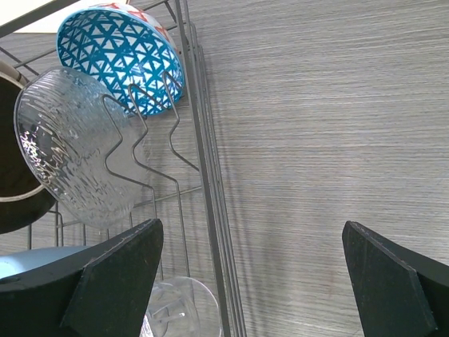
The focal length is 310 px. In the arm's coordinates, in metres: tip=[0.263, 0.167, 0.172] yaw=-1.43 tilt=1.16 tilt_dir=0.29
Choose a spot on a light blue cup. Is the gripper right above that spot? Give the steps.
Light blue cup: at (24, 261)
Where the gripper would land: (306, 251)
Offset right in the image ≈ -0.182 m
Offset up in the image ≈ -0.013 m
Image right, in the arm's axes = (cos(yaw), sin(yaw)) = (cos(-1.43), sin(-1.43)) = (0.140, -0.990)
Image up, in the arm's axes = (-sin(yaw), cos(yaw)) = (0.990, 0.140)
Move = offset right × image right + offset up × image up = -0.182 × (0.140, -0.990) + (-0.013) × (0.990, 0.140) = (-0.038, 0.178) m
Goal = tip + move = (0.263, 0.167) + (-0.038, 0.178) = (0.225, 0.345) m
Length of the move = √((-0.038)² + 0.178²) = 0.182 m
Lined up (within 0.02 m)? 0.182 ≥ 0.02, so no
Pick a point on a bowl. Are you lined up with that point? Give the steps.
Bowl: at (114, 43)
Where the gripper would land: (306, 251)
Offset right in the image ≈ -0.168 m
Offset up in the image ≈ 0.202 m
Image right, in the arm's axes = (cos(yaw), sin(yaw)) = (cos(-1.43), sin(-1.43)) = (0.140, -0.990)
Image up, in the arm's axes = (-sin(yaw), cos(yaw)) = (0.990, 0.140)
Move = offset right × image right + offset up × image up = -0.168 × (0.140, -0.990) + 0.202 × (0.990, 0.140) = (0.176, 0.195) m
Goal = tip + move = (0.263, 0.167) + (0.176, 0.195) = (0.439, 0.362) m
Length of the move = √(0.176² + 0.195²) = 0.263 m
Lined up (within 0.02 m)? 0.263 ≥ 0.02, so no
